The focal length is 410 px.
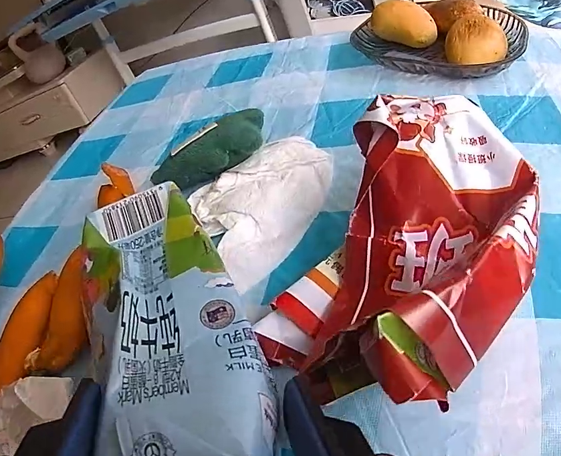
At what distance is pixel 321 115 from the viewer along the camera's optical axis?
0.875 ft

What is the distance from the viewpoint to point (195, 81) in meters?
0.371

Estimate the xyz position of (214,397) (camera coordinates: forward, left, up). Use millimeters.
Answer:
(95, 16, -42)

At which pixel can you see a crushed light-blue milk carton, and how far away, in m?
(180, 374), 0.100 m

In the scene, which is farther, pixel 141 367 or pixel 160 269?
pixel 160 269

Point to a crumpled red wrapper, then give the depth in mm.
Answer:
[434,253], 129 mm

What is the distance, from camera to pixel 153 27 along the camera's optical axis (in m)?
1.452

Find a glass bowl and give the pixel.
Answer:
[368, 43]

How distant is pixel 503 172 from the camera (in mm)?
128

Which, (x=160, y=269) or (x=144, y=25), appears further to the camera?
(x=144, y=25)

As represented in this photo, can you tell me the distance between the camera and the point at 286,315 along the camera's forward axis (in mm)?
141

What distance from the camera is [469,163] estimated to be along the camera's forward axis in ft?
0.433

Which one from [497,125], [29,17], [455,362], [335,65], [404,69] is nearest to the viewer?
[455,362]

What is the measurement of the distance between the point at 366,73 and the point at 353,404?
24.9cm

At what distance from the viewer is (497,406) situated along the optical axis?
0.110 m

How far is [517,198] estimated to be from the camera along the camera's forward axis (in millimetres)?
123

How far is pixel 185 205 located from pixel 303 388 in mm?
82

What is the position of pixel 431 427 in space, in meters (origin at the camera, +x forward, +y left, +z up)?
(0.112, -0.050, -0.059)

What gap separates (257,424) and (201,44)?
64.70 inches

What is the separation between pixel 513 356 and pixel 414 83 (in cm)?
20.6
